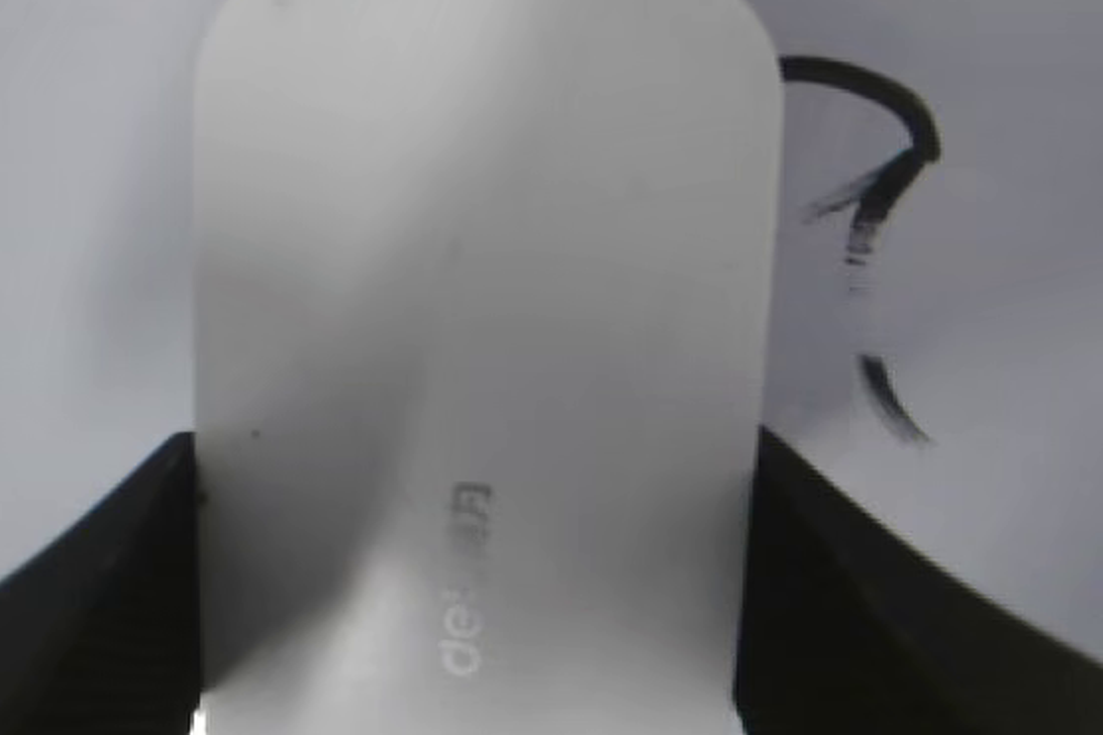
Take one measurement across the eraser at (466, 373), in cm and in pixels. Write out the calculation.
True size: about 6.3 cm
Edges: (197, 373), (763, 373)
Size in pixels = 763 - 197 = 566 px
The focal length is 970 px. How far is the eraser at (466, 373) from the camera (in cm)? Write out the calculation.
Depth = focal length * true size / size in pixels = 970 * 6.3 / 566 = 10.8 cm
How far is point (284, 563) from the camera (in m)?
0.111
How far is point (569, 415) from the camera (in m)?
0.107
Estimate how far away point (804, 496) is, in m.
0.096
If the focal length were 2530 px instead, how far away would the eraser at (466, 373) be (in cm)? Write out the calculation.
Depth = focal length * true size / size in pixels = 2530 * 6.3 / 566 = 28.2 cm
